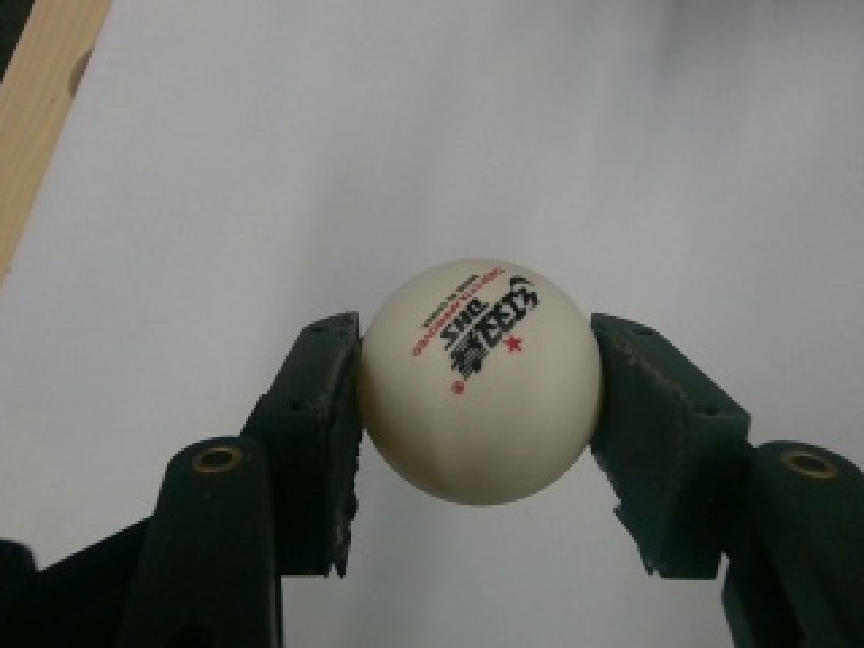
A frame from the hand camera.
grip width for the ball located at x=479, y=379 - 0.034 m
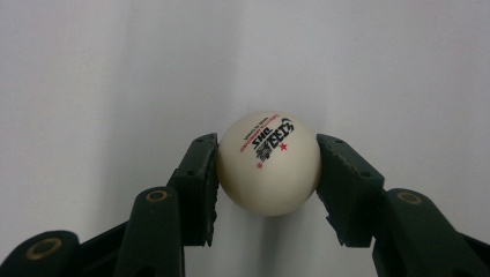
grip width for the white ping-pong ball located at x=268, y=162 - 0.033 m
